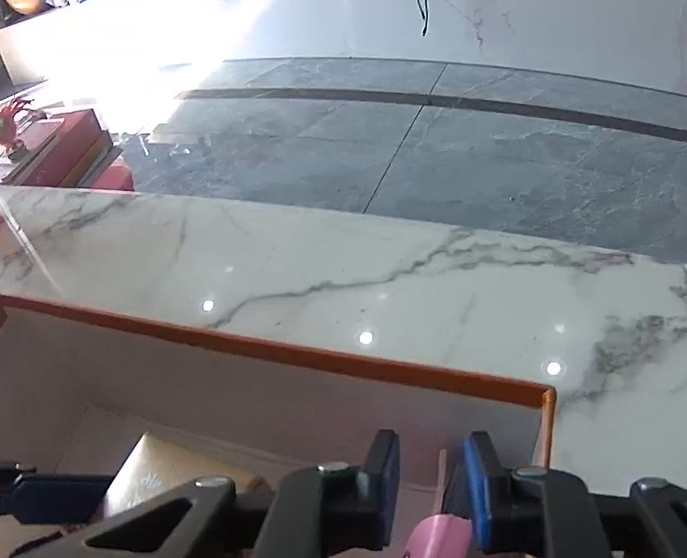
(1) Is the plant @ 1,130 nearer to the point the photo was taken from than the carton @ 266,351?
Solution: Nope
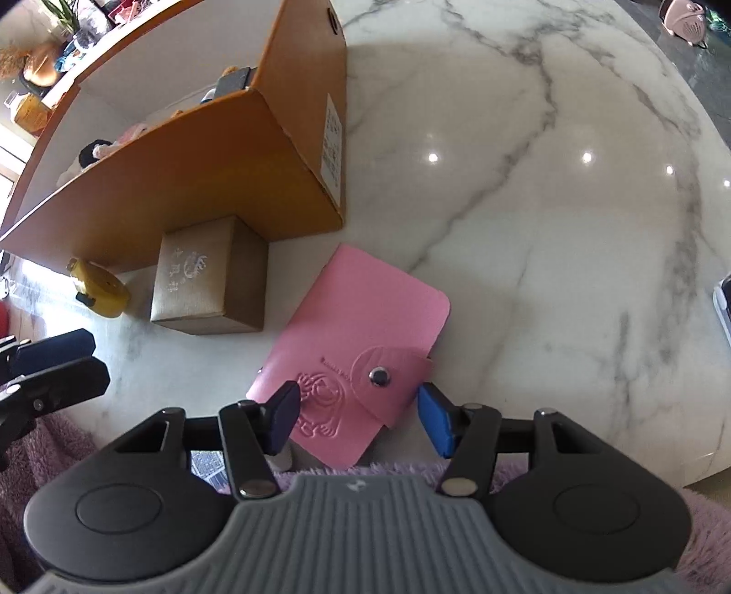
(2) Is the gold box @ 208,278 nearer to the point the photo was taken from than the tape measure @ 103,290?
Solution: Yep
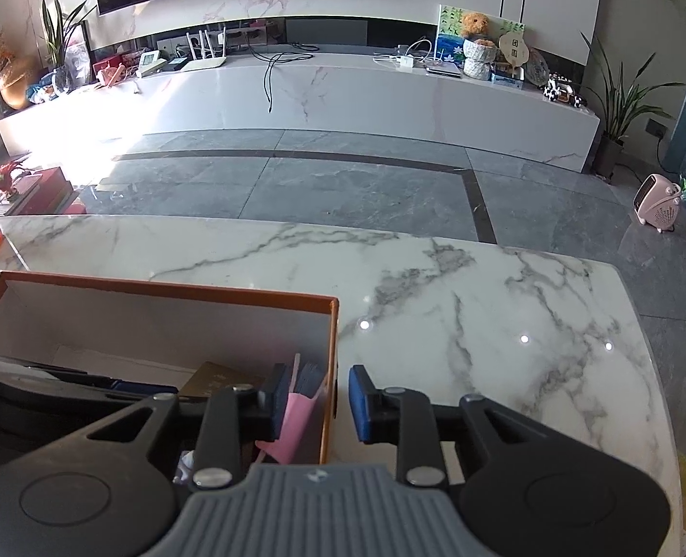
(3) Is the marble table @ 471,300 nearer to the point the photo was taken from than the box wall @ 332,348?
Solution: Nope
